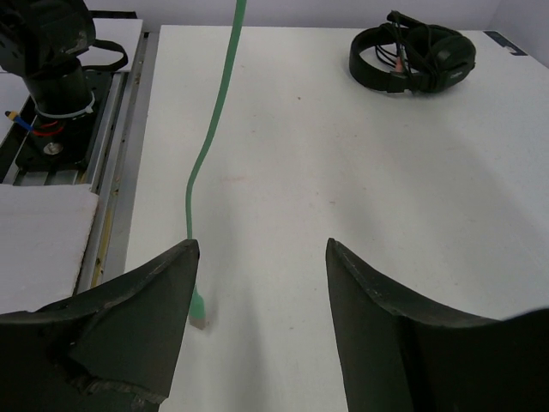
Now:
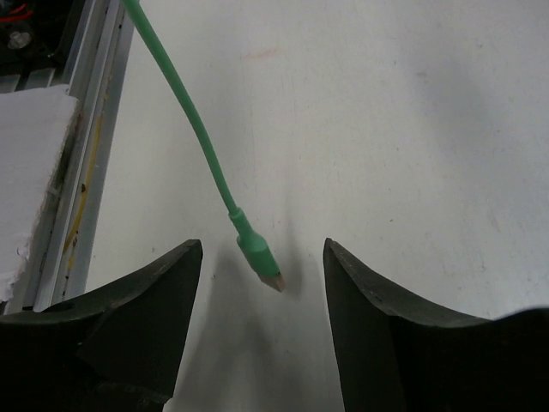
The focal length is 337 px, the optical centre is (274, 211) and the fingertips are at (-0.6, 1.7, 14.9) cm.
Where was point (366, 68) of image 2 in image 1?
[301, 195]
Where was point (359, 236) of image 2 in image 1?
[297, 297]
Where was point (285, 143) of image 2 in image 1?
[250, 239]
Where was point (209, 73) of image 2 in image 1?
[198, 187]
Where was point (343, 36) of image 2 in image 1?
[287, 173]
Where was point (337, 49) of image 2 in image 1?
[283, 181]
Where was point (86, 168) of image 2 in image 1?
[102, 247]
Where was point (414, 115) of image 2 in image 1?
[328, 227]
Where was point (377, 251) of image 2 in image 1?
[306, 306]
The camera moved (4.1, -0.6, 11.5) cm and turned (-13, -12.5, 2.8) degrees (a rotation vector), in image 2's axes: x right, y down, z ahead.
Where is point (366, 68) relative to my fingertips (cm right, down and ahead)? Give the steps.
Match in image 1: (301, 195)
Lens distortion: small
Without the rotation = (301, 195) rotated by (13, 12.5, -2.8) degrees = (378, 110)
Disparity in y = 110 − 68 = 42 px
Pixels from centre = 110 − 211 = -101 px
Depth = (focal length × move down − pixels from centre × move ahead) ÷ disparity = (337 × (-0.6) − (-101) × 11.5) ÷ 42 = (-202.2 − (-1161.5)) ÷ 42 = 959.3 ÷ 42 = 22.8 cm
Right of the camera = (x − centre x) × depth ÷ focal length = (366 − 274) × 22.8 ÷ 337 = 6.2 cm
Down from the camera = (y − centre y) × depth ÷ focal length = (68 − 211) × 22.8 ÷ 337 = -9.7 cm
From the fingertips = (right, down, depth) − fingertips = (6.2, -9.7, 22.8) − (-0.6, 1.7, 14.9) = (6.8, -11.4, 7.9) cm
If I closed now, would that point be between the fingertips? no
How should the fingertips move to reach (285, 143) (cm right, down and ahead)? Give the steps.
Match in image 1: (250, 239)
Lens distortion: small
Without the rotation = (250, 239) rotated by (13, 12.5, -2.8) degrees = (324, 161)
Disparity in x = 324 − 285 = 39 px
Pixels from centre = 324 − 274 = 50 px
Depth = (focal length × move right − pixels from centre × move ahead) ÷ disparity = (337 × 4.1 − 50 × 11.5) ÷ 39 = (1381.7 − 575) ÷ 39 = 806.7 ÷ 39 = 20.7 cm
Right of the camera = (x − centre x) × depth ÷ focal length = (285 − 274) × 20.7 ÷ 337 = 0.7 cm
Down from the camera = (y − centre y) × depth ÷ focal length = (143 − 211) × 20.7 ÷ 337 = -4.2 cm
From the fingertips = (right, down, depth) − fingertips = (0.7, -4.2, 20.7) − (-0.6, 1.7, 14.9) = (1.3, -5.9, 5.8) cm
If I closed now, would that point be between the fingertips? no
